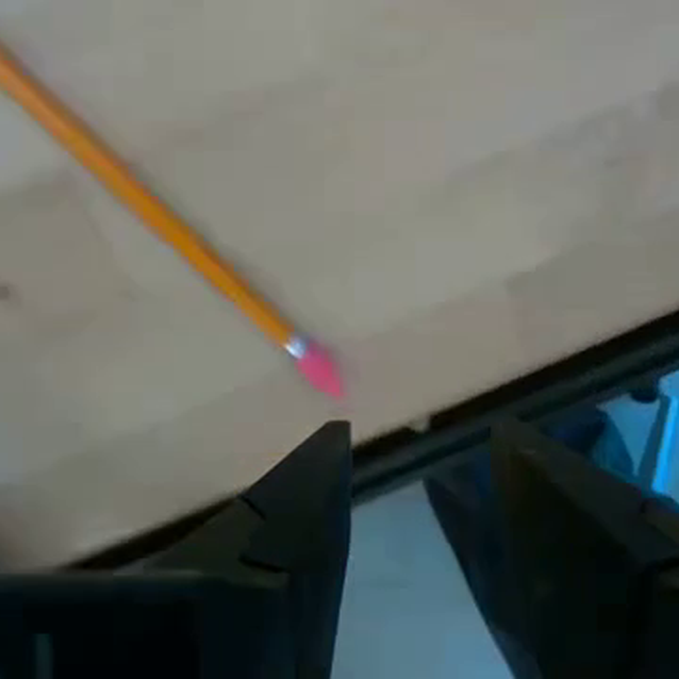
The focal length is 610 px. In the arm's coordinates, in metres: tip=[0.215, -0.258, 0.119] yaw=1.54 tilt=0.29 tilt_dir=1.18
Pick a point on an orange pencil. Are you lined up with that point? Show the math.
Orange pencil: at (214, 270)
Spot straight below the gripper: (297, 253)
Gap right in the picture ≈ -0.029 m
Gap up in the picture ≈ -0.003 m
Picture right, in the arm's axes = (cos(yaw), sin(yaw)) = (cos(1.54), sin(1.54)) = (0.031, 1.000)
Picture up, in the arm's axes = (-sin(yaw), cos(yaw)) = (-1.000, 0.031)
Move = gap right · picture right + gap up · picture up = -0.029 · (0.031, 1.000) + (-0.003) · (-1.000, 0.031) = (0.002, -0.029) m
Target = tip + move = (0.215, -0.258) + (0.002, -0.029) = (0.217, -0.287) m
Length of the move = √(0.002² + (-0.029)²) = 0.029 m
Lined up (within 0.02 m)? 0.029 ≥ 0.02, so no
